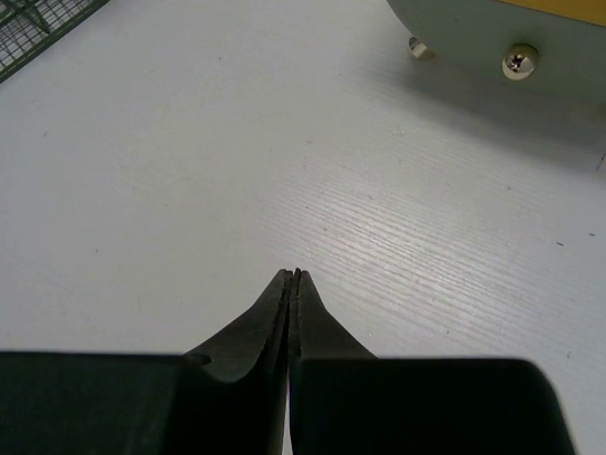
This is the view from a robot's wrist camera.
Tell me the distance from the viewpoint to point (x=202, y=157). Measure in cm.
=> 38.1 cm
What's farther from the viewpoint: point (x=338, y=316) or point (x=183, y=69)?
=> point (x=183, y=69)
Distance of point (x=544, y=236) from camera < 46 cm?
=> yes
I need to know: is point (x=116, y=87) over 20 cm from the camera?
=> yes
Point (x=338, y=316) is how far from point (x=544, y=236) (cm)?
=> 15.3 cm
Determine whether point (x=48, y=270) is positioned at a distance of less than 60 cm from the camera.
=> yes
From where this photo was taken, how far away is point (x=320, y=63) (cm)?
=> 38.3 cm
Point (x=202, y=157) is how far from point (x=183, y=69) (cm)?
=> 10.0 cm
